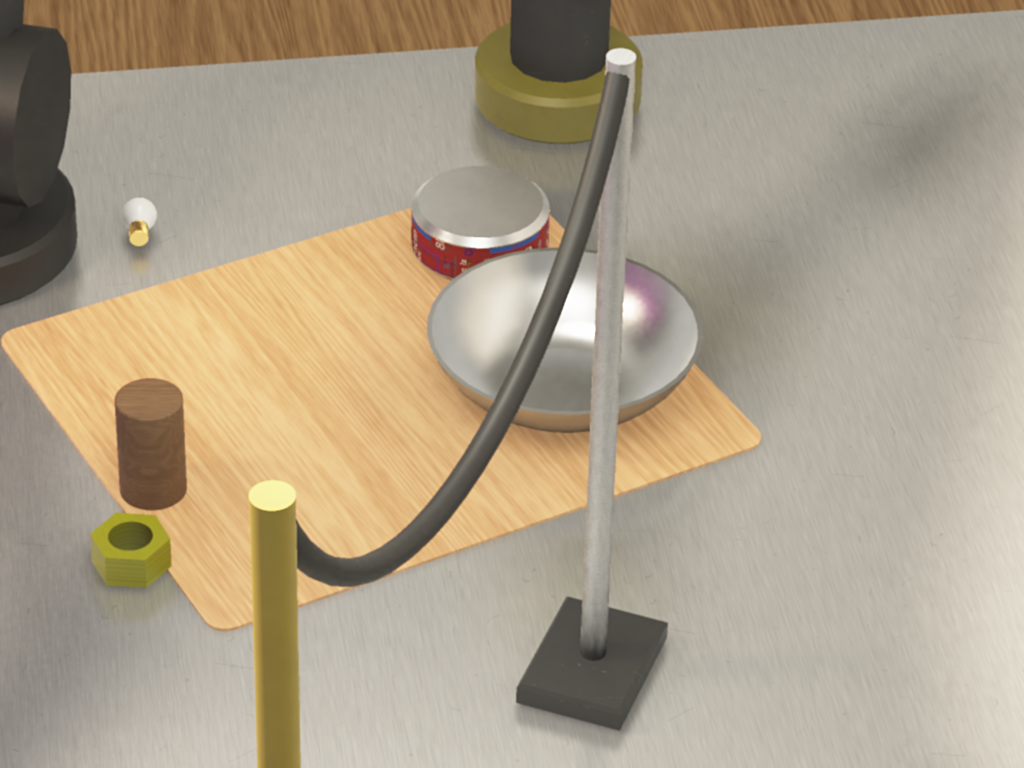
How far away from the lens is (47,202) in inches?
88.17

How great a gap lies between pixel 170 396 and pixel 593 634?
0.28 m

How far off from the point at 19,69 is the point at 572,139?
39.3 centimetres

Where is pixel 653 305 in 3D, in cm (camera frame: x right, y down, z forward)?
(8.4, -4.7, 217.7)

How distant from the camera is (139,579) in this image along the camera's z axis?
2.01m

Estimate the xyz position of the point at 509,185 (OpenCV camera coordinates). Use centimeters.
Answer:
(-0.2, -12.3, 226.1)

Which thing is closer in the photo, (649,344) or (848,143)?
(649,344)

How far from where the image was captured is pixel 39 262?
7.254 ft

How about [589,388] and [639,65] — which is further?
[639,65]

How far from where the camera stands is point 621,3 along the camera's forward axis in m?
4.22

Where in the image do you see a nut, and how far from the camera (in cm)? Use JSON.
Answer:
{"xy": [136, 539], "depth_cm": 203.1}

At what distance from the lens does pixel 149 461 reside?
2.04 m

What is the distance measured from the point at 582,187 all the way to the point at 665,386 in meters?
0.38

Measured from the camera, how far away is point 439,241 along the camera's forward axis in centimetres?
222.2

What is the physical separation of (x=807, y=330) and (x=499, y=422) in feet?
1.91

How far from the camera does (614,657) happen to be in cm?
195.5

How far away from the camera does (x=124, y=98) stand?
2.39m

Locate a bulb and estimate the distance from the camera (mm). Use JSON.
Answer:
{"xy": [139, 219], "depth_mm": 2259}

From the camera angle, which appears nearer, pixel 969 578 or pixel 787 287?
pixel 969 578
